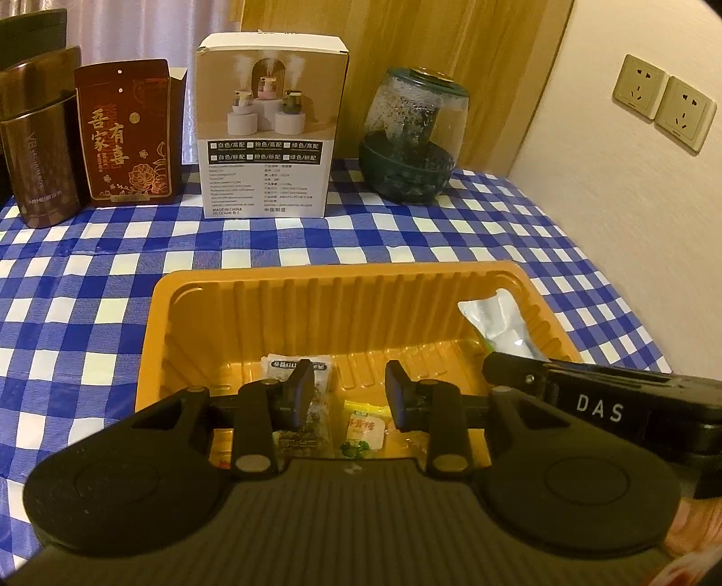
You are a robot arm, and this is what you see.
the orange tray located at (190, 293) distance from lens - 19.0 centimeters
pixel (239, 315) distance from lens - 21.0 centimeters
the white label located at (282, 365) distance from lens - 21.0 centimeters
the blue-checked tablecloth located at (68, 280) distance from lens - 23.1 centimeters
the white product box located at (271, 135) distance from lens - 28.8 centimeters
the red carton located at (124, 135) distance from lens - 26.3 centimeters
